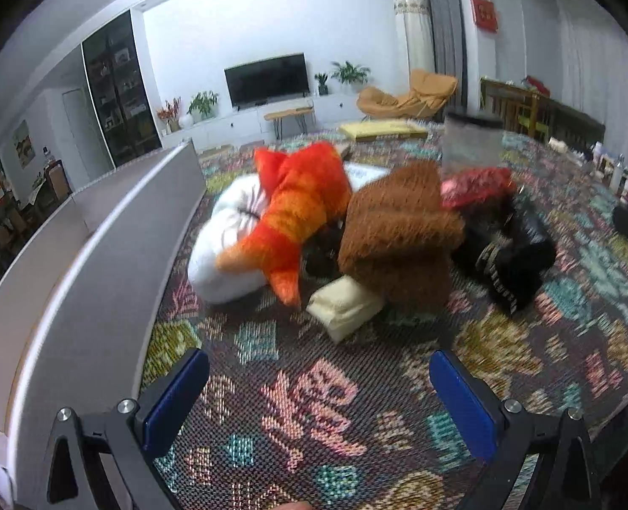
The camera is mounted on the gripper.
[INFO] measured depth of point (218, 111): 2456mm
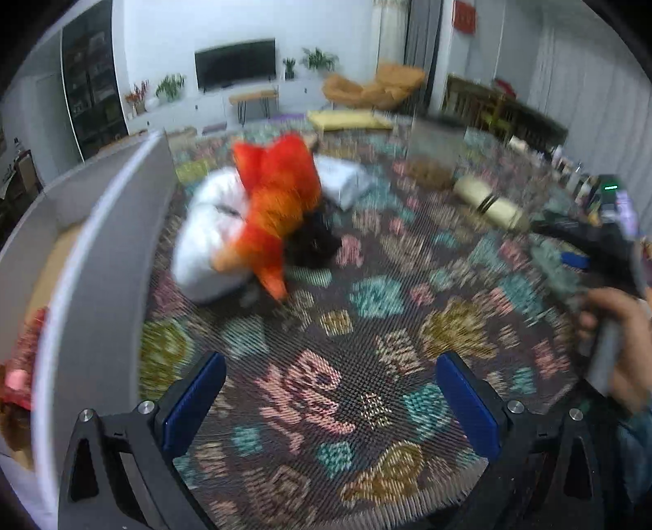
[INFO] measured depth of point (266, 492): 108mm
